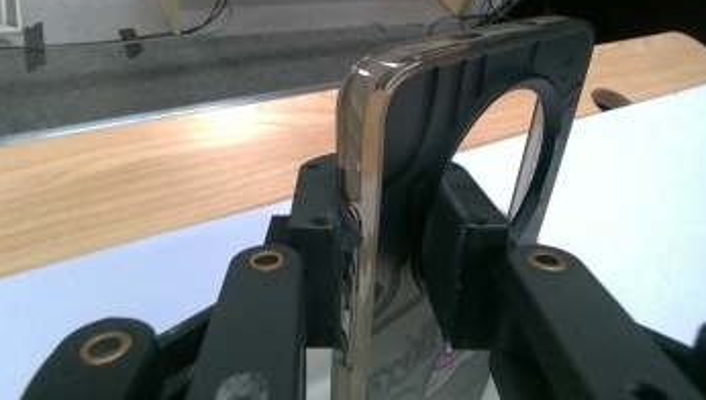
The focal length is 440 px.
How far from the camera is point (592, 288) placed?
0.224ft

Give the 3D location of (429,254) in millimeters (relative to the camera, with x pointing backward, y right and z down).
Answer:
(-92, 16, 11)

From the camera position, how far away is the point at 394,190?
0.083 metres

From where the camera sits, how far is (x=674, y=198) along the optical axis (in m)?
0.340

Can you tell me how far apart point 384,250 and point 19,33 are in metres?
1.602

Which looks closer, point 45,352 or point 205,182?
point 45,352

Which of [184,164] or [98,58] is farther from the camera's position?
[98,58]

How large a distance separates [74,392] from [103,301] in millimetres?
171

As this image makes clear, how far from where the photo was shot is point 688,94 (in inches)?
17.51

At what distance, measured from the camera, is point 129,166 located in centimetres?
26.2

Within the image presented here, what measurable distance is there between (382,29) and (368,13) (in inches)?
4.37

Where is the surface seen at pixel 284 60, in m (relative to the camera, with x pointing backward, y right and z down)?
(-1.442, -0.227, -0.462)

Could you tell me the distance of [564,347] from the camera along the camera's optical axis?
57 millimetres

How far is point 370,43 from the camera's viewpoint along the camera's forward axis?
1610 millimetres

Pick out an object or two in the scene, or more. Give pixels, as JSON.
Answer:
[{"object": "case", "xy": [470, 117]}]

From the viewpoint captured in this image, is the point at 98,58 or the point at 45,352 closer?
the point at 45,352

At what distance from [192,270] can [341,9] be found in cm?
169.6

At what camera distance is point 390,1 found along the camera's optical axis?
184.2cm
